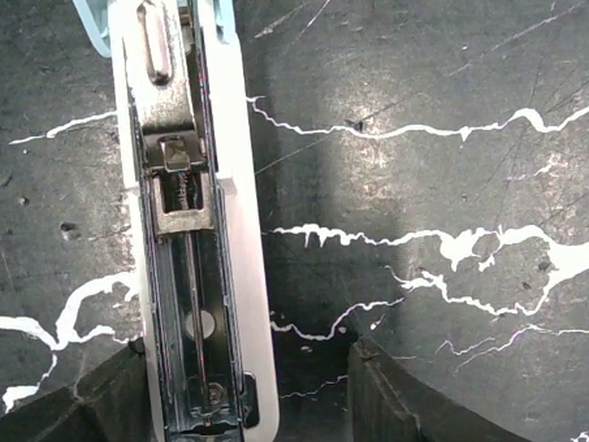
Lateral offset, tool tip to the stapler? Use mm.
Answer:
16 mm to the left, roughly.
How far must the jaws travel forward to reach the level of the stapler? Use mm.
Answer:
Something like 27 mm.
